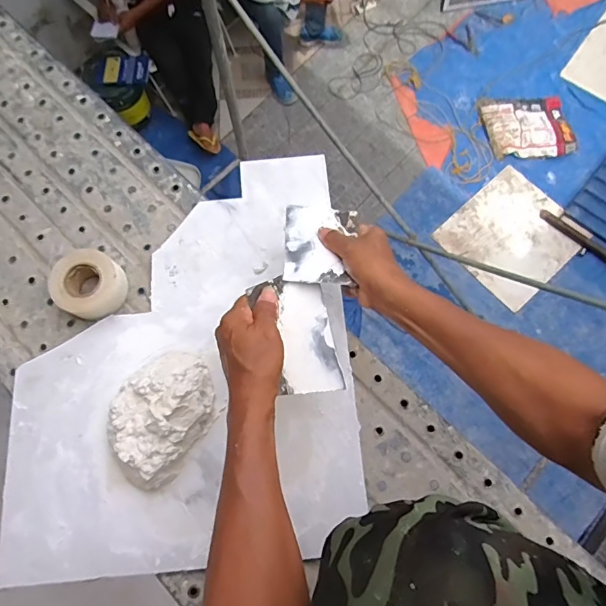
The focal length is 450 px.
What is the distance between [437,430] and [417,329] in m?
0.23

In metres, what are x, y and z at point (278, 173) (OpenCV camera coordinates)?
(-0.043, -0.226, 0.789)

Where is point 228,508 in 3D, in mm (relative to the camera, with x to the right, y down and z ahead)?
(-64, 175, 386)

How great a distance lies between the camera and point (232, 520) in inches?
14.87

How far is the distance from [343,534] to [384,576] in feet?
0.17

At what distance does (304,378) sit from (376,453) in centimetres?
22.0

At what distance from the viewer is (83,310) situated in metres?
0.70

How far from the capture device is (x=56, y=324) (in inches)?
28.94

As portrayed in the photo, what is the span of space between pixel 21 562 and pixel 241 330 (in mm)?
490

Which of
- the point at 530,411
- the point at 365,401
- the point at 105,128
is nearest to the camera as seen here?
the point at 530,411

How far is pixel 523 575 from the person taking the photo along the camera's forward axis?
262mm

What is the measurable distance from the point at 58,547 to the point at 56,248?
46.5cm

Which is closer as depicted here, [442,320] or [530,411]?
[530,411]

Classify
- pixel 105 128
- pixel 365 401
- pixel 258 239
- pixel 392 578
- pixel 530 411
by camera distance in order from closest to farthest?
pixel 392 578, pixel 530 411, pixel 365 401, pixel 258 239, pixel 105 128

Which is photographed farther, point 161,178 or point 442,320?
point 161,178

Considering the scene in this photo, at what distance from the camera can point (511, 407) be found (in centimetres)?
45.7

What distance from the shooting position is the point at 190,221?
0.77 m

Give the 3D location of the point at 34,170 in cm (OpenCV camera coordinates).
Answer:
(-49.6, -24.5, 83.6)

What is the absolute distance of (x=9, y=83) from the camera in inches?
35.49

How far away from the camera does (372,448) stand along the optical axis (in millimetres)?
658

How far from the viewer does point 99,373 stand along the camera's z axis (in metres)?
0.70

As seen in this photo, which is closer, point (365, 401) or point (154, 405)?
point (154, 405)

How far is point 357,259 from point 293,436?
283 mm
